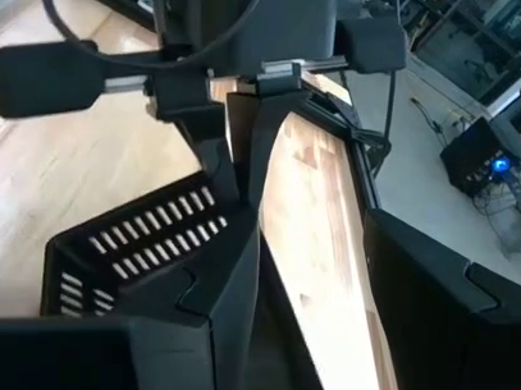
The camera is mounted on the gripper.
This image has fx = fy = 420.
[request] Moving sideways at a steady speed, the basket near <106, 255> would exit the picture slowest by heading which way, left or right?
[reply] Right
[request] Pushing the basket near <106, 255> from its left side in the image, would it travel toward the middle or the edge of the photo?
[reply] The middle
